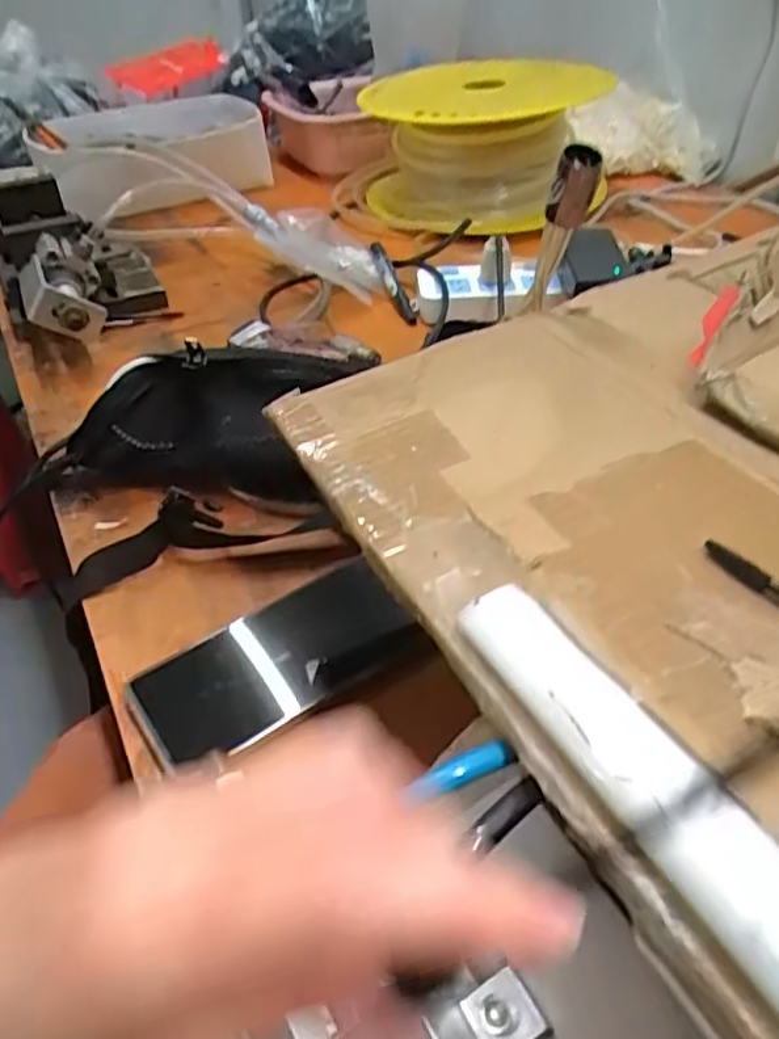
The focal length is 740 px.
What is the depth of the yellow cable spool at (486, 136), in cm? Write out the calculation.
Edges: (359, 92), (610, 92)
Real span ≈ 29.6 cm
Span in pixels = 610 − 359 = 251 px
Distance = focal length × real span / span in pixels = 740 × 29.6 / 251 = 87.3 cm
